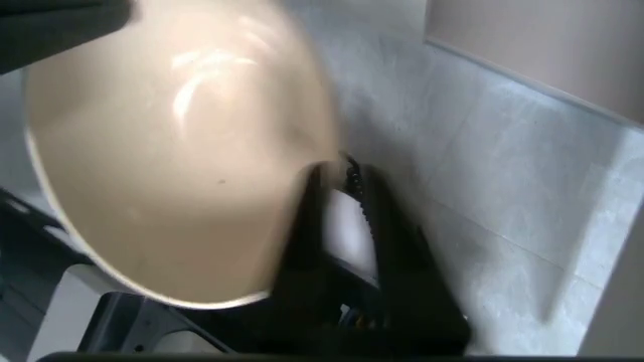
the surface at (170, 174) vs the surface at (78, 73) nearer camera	surface at (78, 73)
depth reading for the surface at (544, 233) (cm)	61.4
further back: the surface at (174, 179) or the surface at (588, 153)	surface at (588, 153)
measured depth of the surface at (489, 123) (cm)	63.4
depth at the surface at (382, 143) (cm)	69.0
